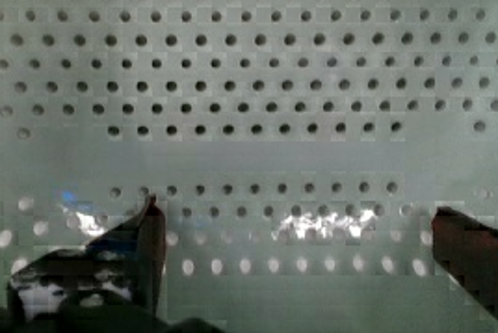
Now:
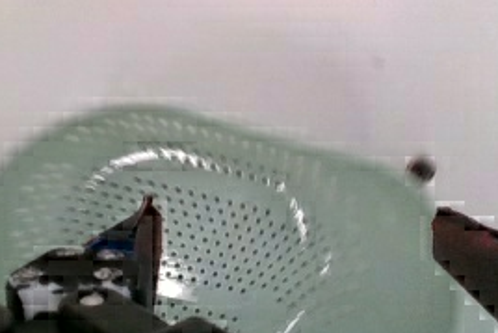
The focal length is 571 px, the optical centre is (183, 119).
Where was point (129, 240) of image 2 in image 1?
on the gripper
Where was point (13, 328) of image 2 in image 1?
on the gripper
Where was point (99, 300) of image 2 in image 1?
on the gripper
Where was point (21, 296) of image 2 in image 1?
on the gripper
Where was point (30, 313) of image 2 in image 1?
on the gripper
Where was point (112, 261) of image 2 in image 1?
on the gripper
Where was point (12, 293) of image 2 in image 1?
on the gripper
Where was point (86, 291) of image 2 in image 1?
on the gripper
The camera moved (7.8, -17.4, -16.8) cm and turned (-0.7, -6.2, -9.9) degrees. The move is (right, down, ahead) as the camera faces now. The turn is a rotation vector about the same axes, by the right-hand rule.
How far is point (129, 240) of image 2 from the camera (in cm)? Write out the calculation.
Match in image 1: it moves with the camera, so can't triangulate
Depth by eye ≈ 13.1 cm
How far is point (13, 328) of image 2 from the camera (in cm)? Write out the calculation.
Match in image 1: it moves with the camera, so can't triangulate
Depth by eye ≈ 9.5 cm
